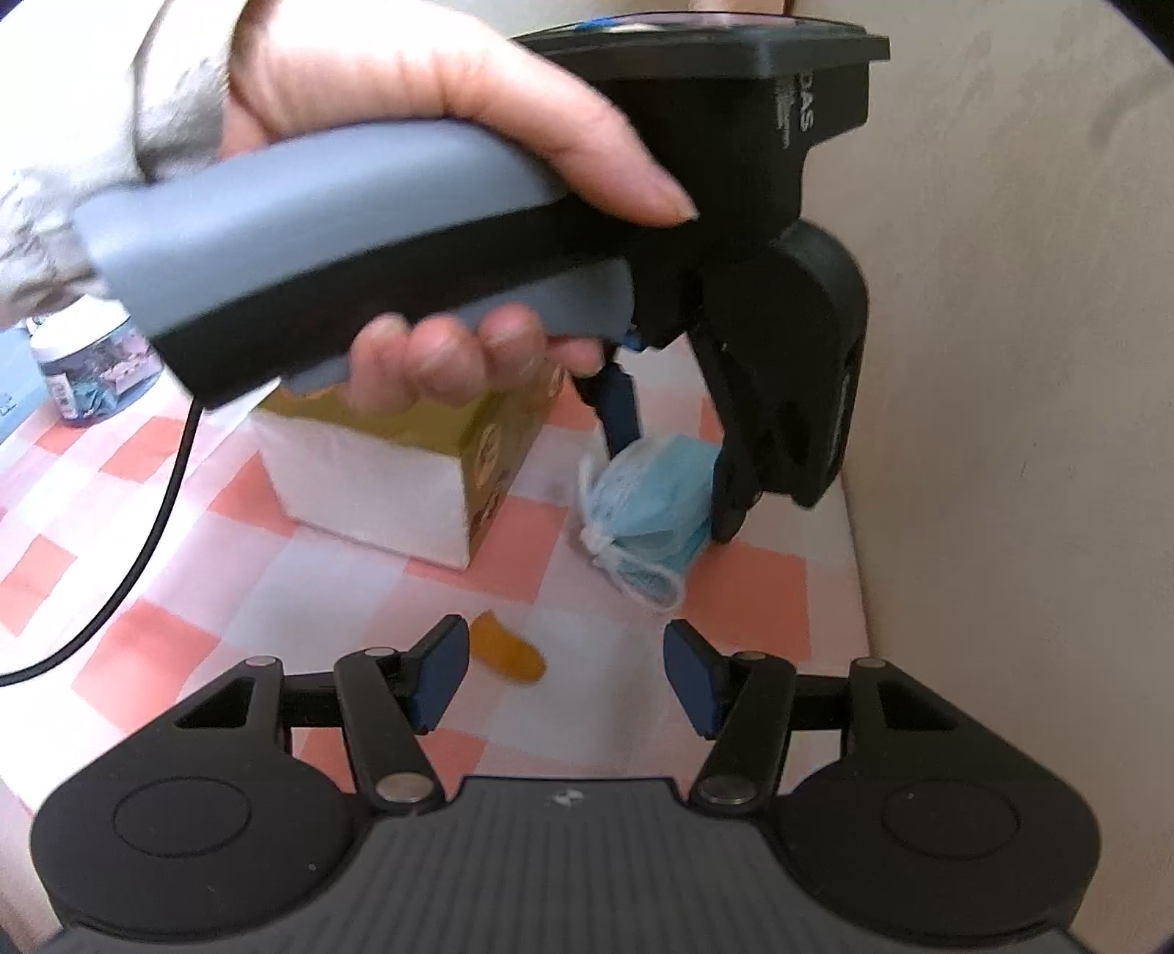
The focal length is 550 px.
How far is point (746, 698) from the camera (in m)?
0.079
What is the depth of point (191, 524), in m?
0.216
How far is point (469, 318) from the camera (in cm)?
10.8
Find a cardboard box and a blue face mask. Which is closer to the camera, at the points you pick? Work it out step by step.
Cardboard box: pixel (417, 481), depth ~ 18.6 cm
Blue face mask: pixel (642, 508), depth ~ 21.4 cm
Comparison: 18.6 < 21.4
Answer: cardboard box
